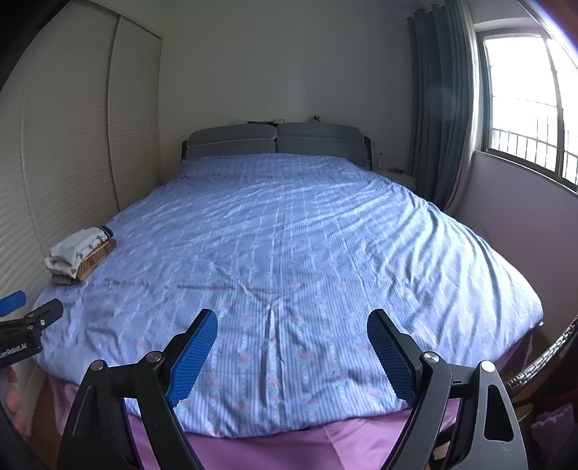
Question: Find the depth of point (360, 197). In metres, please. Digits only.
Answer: 1.038

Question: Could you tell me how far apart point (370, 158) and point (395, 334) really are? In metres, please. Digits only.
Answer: 2.291

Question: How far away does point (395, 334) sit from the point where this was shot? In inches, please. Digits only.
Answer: 3.3

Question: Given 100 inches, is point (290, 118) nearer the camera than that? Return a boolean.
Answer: true

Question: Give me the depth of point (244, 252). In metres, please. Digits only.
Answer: 0.596

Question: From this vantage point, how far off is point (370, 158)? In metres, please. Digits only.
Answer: 2.028

